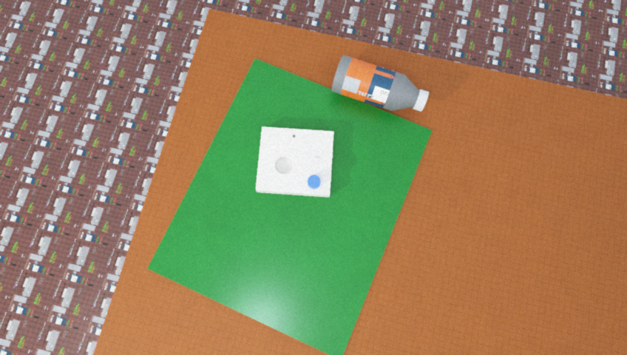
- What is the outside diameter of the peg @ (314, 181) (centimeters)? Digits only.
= 1.9
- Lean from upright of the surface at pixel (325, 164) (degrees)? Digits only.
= 90
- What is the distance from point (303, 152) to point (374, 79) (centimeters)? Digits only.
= 14.7
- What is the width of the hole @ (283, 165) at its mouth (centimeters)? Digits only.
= 2.6
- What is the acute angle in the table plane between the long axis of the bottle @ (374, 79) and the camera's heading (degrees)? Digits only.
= 68
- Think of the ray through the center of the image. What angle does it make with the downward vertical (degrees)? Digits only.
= 11
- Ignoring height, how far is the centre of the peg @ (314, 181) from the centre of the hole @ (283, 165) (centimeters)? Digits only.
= 5.2
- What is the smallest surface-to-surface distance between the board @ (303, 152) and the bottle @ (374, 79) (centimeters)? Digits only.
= 5.9
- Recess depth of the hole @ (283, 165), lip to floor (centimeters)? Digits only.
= 1.0
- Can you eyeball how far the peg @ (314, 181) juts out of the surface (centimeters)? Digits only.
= 1.5
